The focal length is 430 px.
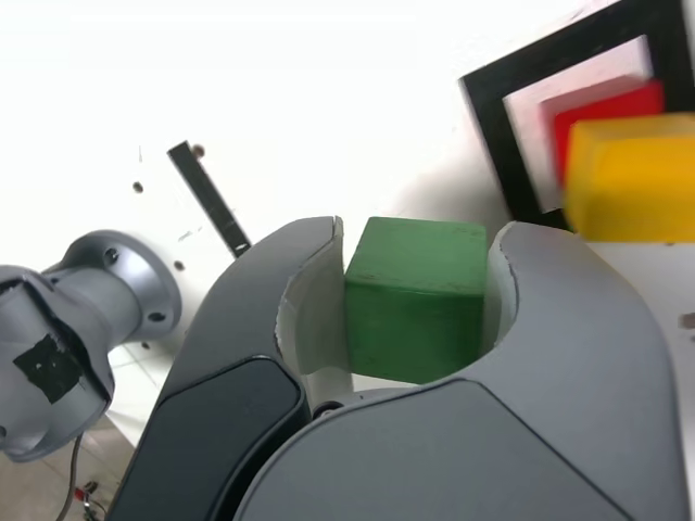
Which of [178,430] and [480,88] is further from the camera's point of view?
[480,88]

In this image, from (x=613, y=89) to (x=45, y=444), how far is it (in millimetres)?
376

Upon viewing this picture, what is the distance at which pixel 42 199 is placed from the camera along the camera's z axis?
13.46 inches

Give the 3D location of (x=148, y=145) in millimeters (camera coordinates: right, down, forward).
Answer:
(-136, -80, 291)

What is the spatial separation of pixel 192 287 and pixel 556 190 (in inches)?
10.69

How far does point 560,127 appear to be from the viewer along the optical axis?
0.601 feet

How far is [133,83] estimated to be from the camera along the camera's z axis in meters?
0.272

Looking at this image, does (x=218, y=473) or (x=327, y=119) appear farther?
(x=327, y=119)

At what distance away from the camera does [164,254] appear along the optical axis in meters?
0.335

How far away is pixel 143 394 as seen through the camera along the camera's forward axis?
1.433 ft

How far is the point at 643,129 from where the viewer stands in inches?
6.00

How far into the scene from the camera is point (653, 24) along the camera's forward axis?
19.0 centimetres

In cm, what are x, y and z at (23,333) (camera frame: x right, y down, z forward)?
(-20.0, 4.5, 26.2)

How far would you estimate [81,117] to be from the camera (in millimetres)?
295

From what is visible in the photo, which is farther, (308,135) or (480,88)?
(308,135)

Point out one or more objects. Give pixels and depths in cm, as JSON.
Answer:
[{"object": "small solid green cube", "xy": [417, 295], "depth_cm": 11.2}]

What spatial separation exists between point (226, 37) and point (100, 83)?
0.330ft

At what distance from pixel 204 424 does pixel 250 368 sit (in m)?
0.012
